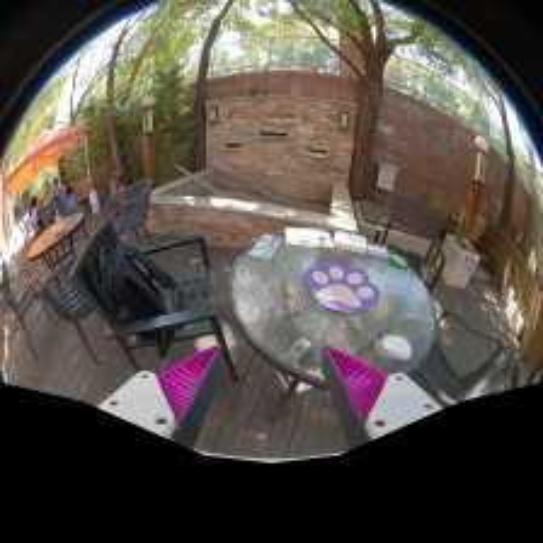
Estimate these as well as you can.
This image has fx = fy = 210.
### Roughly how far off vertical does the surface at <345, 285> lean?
90°

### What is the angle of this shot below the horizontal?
37°

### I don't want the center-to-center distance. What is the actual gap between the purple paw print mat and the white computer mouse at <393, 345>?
4.5in

